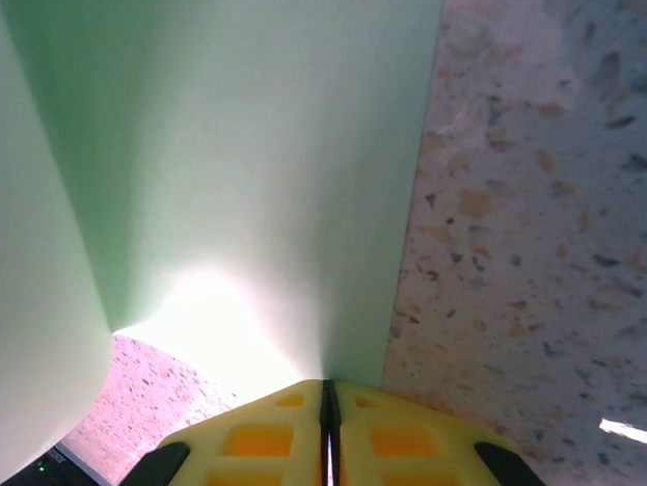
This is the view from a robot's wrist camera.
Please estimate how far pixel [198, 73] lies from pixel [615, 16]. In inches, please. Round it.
A string stretched from pixel [198, 73] to pixel [615, 16] would measure 2 in.
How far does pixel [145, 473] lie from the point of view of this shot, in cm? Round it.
Measured from the camera, pixel [145, 473] is 6 cm away.
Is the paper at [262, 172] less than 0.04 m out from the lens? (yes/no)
no
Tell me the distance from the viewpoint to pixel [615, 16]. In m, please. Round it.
From the viewpoint of this photo, pixel [615, 16] is 0.04 m away.
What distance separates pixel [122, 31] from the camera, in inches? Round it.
Along the camera's viewing axis, pixel [122, 31] is 3 in out.
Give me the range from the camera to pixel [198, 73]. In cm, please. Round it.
In camera coordinates, pixel [198, 73] has a depth of 7 cm.
